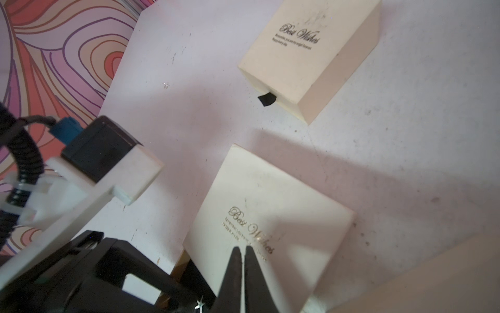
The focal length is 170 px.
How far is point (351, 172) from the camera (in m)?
0.124
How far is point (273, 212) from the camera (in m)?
0.111
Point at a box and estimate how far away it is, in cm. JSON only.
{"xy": [318, 37], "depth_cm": 13.1}
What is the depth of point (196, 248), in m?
0.140
